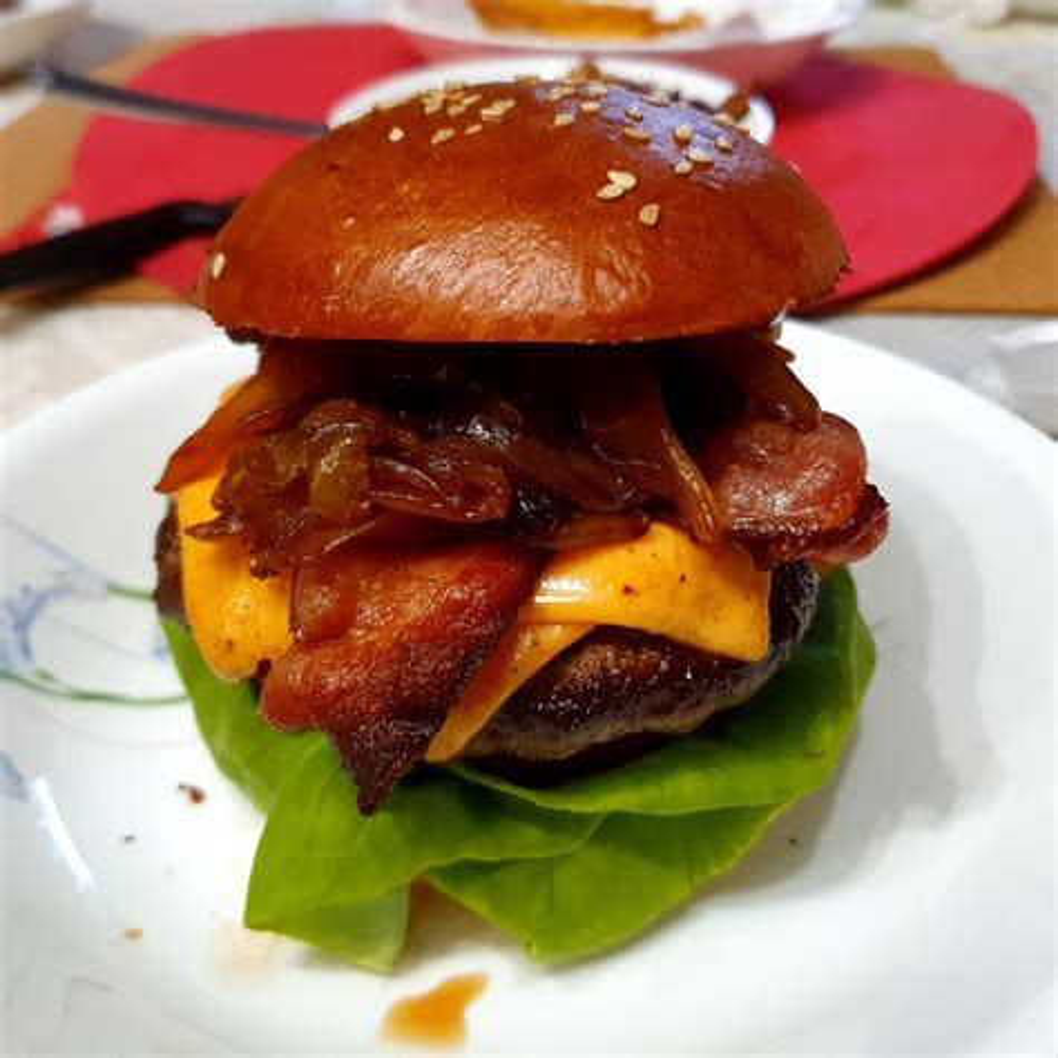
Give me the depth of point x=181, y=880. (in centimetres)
32.7cm
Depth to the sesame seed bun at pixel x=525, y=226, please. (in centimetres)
28.2cm
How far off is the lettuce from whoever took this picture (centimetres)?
31.3cm
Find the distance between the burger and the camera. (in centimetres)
29.6cm
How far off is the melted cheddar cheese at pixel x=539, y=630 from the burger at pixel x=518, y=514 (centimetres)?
1.8cm
